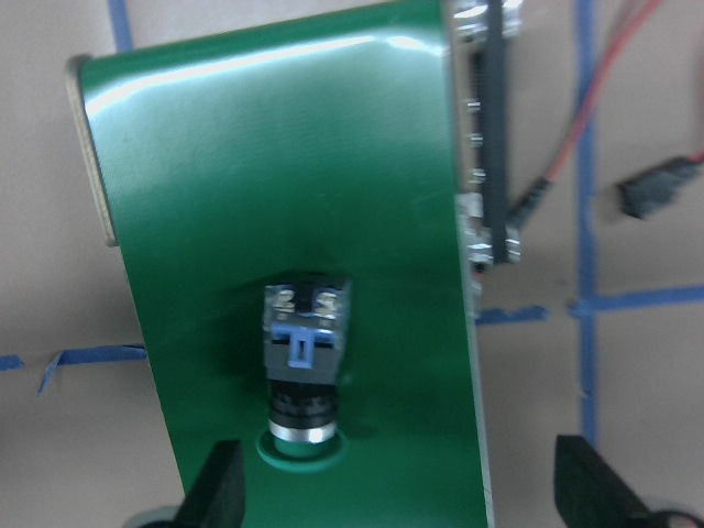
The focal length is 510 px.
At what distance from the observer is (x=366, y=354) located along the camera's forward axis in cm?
23.0

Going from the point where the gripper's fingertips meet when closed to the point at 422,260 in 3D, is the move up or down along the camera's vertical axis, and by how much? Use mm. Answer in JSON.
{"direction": "up", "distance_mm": 60}

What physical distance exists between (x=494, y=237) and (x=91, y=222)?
0.756 ft

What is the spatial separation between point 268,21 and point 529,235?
0.181 metres

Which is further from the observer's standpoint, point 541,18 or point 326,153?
point 541,18

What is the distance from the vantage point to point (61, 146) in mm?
293

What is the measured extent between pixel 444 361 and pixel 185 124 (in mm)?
150

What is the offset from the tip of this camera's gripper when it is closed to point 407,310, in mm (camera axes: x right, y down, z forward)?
(11, -38, 63)

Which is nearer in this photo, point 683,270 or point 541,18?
point 541,18

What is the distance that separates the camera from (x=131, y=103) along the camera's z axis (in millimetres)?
210

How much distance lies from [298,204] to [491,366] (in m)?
0.161

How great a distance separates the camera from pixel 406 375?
0.231 metres

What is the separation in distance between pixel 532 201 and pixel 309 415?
0.528ft

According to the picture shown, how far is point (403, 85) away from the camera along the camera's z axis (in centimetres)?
20.1

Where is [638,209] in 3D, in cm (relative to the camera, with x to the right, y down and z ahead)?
(14.6, -2.9, 26.2)

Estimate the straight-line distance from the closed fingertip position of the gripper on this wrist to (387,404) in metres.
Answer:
0.075

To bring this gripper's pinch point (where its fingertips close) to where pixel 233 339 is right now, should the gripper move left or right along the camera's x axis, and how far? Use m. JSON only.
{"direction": "left", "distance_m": 0.068}

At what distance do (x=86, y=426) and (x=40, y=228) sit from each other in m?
0.132

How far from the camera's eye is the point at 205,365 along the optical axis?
0.778 feet

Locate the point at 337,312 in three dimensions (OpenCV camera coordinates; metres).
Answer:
(-0.007, 0.019, 0.209)

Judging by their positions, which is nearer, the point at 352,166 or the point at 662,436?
the point at 352,166

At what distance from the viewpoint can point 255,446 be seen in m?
0.245

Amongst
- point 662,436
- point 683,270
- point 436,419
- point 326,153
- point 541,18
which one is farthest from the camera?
point 662,436

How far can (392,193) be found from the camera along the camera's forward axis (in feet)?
0.693

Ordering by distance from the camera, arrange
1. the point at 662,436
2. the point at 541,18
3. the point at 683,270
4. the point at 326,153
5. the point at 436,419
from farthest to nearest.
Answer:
the point at 662,436
the point at 683,270
the point at 541,18
the point at 436,419
the point at 326,153

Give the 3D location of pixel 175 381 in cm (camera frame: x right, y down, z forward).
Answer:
(-8.5, 5.4, 24.0)

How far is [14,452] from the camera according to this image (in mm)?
344
